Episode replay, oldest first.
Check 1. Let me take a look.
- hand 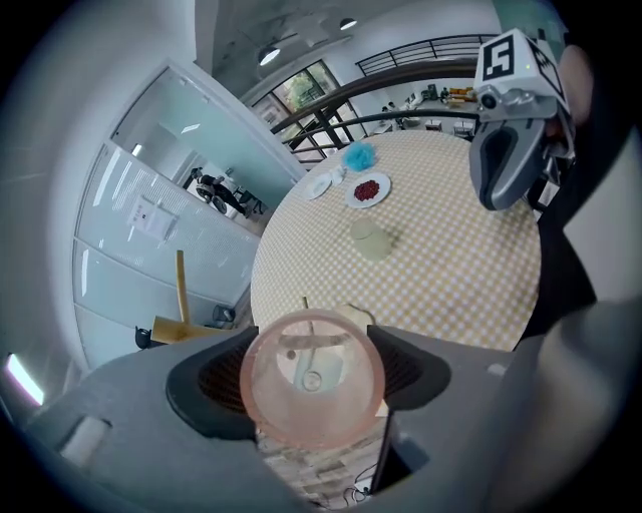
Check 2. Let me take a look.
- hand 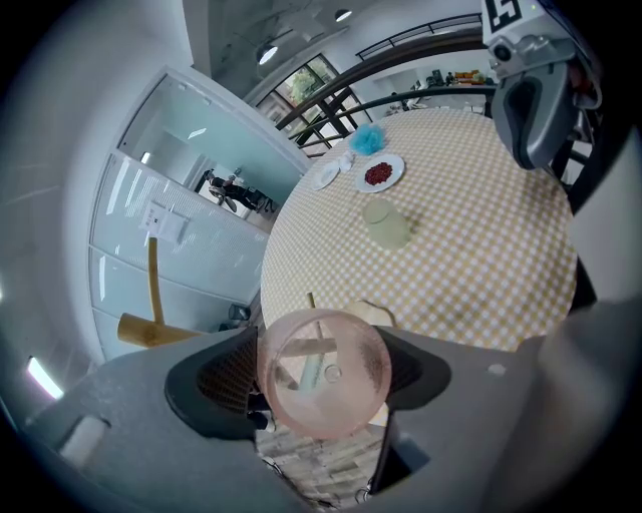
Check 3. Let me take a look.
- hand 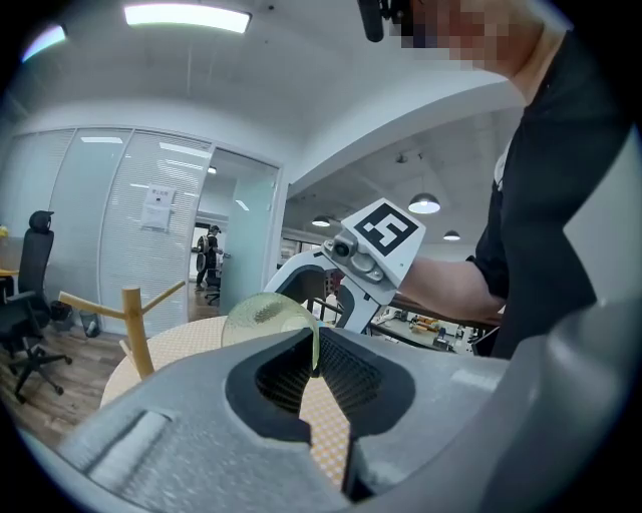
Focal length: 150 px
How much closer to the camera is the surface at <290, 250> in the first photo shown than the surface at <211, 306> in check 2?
133.7 cm
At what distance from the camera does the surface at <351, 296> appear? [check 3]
15.3 cm
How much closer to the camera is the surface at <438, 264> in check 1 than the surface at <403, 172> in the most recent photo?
238.1 cm
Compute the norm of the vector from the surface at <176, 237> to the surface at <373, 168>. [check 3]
346.9 cm
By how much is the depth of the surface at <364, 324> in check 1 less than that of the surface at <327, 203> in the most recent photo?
444.3 cm
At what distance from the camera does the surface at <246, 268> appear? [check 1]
202.2 cm
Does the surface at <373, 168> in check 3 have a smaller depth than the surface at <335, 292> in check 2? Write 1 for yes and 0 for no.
0
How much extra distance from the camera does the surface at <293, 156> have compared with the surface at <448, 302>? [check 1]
143.0 cm
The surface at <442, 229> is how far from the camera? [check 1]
28.3 cm
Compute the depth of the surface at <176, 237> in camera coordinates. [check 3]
130.5 cm
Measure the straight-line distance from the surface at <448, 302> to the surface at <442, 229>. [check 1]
16.1 cm
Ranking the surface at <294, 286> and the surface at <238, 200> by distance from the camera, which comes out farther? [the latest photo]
the surface at <238, 200>
